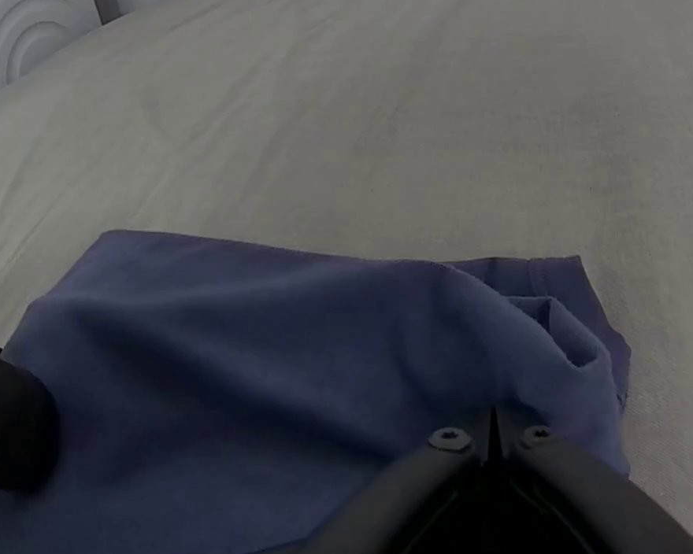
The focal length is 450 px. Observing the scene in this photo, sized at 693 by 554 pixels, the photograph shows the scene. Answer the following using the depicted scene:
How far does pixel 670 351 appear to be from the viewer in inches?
4.70

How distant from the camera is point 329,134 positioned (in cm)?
26.3

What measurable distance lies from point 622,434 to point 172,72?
20.32 inches

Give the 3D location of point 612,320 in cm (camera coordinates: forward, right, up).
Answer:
(13.4, 8.9, -1.7)

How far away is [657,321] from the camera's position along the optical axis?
0.13m

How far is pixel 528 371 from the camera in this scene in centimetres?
10.5

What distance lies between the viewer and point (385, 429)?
12.6cm

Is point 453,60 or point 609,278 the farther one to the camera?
point 453,60

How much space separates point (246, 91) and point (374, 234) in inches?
8.77

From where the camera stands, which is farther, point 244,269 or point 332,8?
point 332,8

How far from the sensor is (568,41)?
28.6 centimetres

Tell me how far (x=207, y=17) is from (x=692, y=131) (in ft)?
2.41

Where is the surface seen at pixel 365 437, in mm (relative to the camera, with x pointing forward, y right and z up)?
(127, 3, -46)

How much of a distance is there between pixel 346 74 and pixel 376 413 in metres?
0.27

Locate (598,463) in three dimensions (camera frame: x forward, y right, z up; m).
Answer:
(0.071, 0.044, -0.037)

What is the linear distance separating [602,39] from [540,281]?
0.27 meters

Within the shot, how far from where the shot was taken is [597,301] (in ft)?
0.43

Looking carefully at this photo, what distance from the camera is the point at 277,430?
0.14 metres

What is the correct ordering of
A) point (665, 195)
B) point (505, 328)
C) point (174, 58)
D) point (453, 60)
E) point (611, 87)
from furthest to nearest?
point (174, 58), point (453, 60), point (611, 87), point (665, 195), point (505, 328)

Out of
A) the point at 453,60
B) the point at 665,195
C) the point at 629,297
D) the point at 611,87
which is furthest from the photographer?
the point at 453,60

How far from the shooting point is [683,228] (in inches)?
5.76

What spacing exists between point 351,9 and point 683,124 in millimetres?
408

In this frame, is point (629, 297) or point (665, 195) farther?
point (665, 195)
